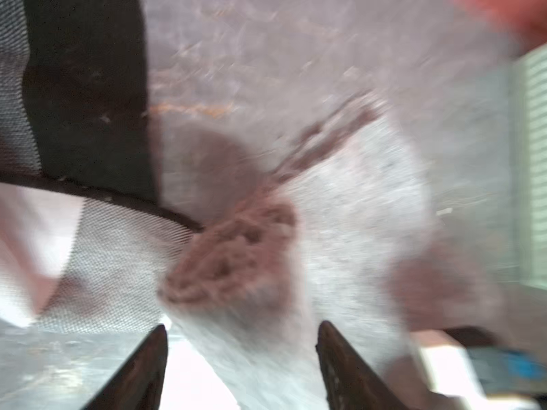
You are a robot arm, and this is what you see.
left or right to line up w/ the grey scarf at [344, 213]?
right
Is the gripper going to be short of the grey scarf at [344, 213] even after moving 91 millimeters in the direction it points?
yes
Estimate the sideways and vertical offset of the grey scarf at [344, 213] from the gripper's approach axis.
104 millimeters right, then 27 millimeters down
